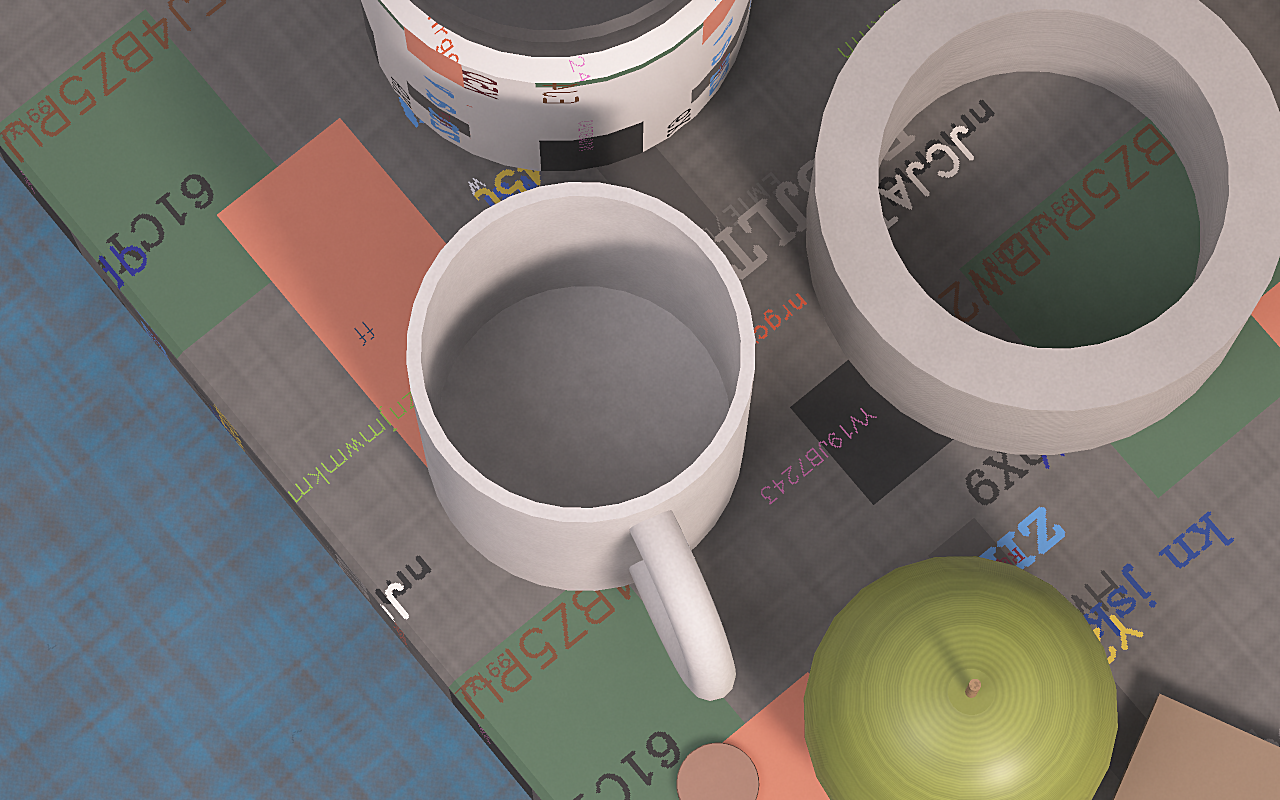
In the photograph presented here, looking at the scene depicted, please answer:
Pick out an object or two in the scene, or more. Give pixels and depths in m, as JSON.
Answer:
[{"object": "mug", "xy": [589, 400], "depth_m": 0.982}]

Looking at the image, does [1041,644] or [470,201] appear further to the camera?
[470,201]

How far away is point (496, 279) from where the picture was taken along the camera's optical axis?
95.6cm

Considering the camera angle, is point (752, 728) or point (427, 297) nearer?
point (427, 297)

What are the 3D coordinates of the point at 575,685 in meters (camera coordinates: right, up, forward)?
(-0.014, -0.063, 0.973)

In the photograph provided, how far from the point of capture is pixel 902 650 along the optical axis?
3.004 ft

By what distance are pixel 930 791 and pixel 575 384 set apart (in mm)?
134

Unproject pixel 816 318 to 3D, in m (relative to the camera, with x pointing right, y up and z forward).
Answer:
(0.040, 0.018, 0.991)

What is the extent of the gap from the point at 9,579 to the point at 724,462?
827mm

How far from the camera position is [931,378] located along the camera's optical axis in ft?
3.088

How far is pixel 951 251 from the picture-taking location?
99.4 cm

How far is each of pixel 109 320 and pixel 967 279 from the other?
2.560 ft

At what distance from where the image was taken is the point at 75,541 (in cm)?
170.2

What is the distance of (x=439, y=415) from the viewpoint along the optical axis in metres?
0.981

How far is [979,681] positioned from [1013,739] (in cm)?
1.8

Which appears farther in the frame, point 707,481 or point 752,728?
point 752,728

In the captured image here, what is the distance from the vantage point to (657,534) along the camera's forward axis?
2.970 ft

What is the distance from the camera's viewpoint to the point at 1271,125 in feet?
3.119
